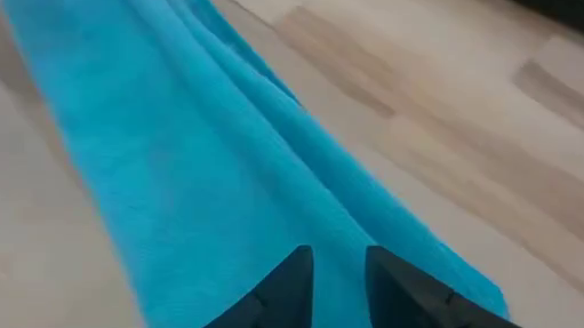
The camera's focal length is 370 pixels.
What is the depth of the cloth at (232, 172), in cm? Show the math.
Real size ≈ 10.6 cm
Endpoints: (129, 276), (300, 106)
Apparent size = √((300 − 129)² + (276 − 106)²) = 241 px
Distance from the camera = focal length × real size / apparent size = 370 × 10.6 / 241 = 16.3 cm
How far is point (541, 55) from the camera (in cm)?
17.9
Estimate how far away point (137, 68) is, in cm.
19.8
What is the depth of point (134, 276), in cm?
15.4
